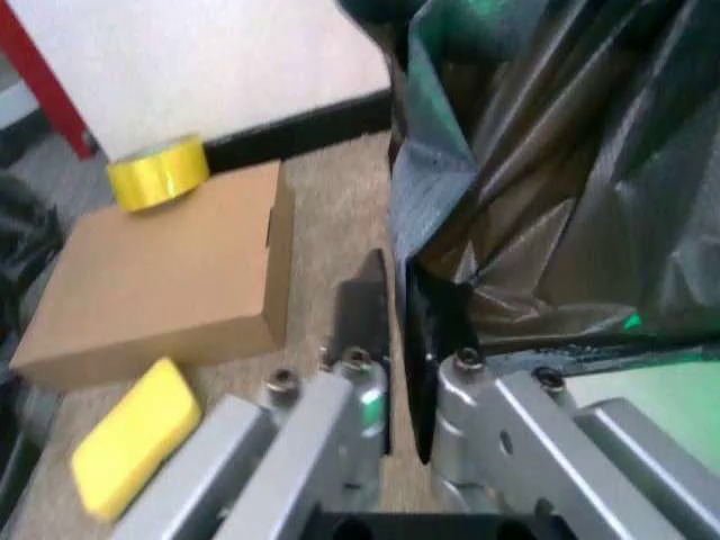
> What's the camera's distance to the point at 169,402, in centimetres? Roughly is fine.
The scene depth at the point at 169,402 is 36 centimetres.
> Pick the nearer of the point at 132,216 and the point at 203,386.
Of the two, the point at 132,216 and the point at 203,386, the one nearest the camera is the point at 203,386.
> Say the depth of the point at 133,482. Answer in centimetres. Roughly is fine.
Along the camera's viewing axis, the point at 133,482 is 34 centimetres out.
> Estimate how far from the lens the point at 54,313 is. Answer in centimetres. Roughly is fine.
Measured from the camera, the point at 54,313 is 42 centimetres away.
